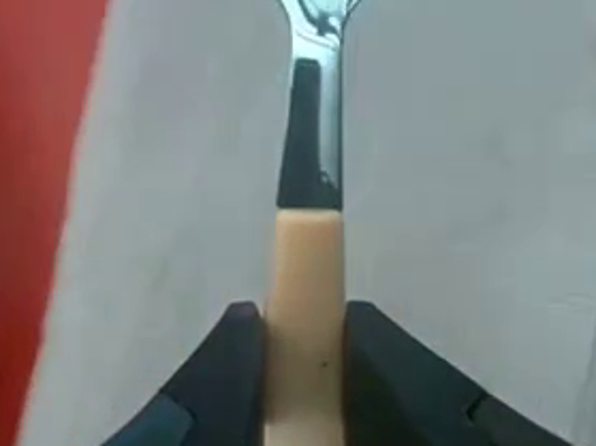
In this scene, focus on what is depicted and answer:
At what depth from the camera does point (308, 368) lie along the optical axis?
104mm

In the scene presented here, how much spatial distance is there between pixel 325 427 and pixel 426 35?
7.9cm

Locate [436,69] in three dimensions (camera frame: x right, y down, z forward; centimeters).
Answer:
(2.7, -3.0, 13.8)

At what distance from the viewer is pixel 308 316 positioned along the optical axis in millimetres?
104

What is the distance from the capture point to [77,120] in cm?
15.9

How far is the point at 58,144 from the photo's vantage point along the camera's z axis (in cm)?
15.9

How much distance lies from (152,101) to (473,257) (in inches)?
2.90

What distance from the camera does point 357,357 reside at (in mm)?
89

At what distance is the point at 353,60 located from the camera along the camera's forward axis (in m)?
0.141

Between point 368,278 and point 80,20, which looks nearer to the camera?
point 368,278

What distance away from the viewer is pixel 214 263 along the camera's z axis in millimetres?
142

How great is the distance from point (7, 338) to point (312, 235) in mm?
87

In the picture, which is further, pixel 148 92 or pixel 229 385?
pixel 148 92

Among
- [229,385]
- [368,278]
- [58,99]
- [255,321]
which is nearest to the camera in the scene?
[229,385]

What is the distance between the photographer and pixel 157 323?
14.1cm

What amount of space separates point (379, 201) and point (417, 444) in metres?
0.072

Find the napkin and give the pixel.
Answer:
[496,167]

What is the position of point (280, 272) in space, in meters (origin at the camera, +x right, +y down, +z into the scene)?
(-0.003, 0.007, 0.105)
